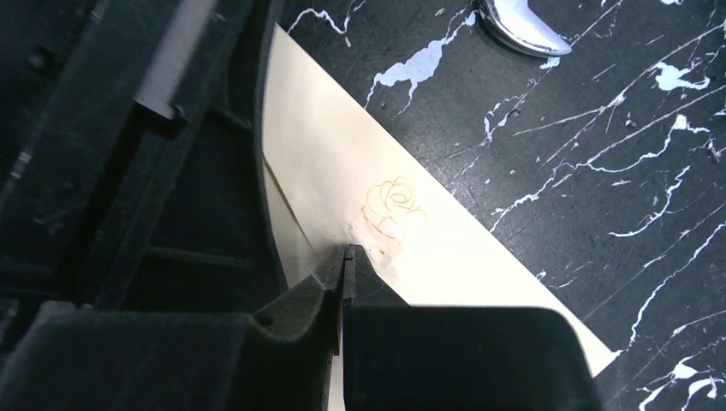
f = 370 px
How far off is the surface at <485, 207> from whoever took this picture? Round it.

That's 15 cm.

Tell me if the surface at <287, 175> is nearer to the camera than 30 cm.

yes

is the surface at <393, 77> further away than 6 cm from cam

yes

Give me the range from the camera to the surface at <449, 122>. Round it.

Somewhere near 15 cm.

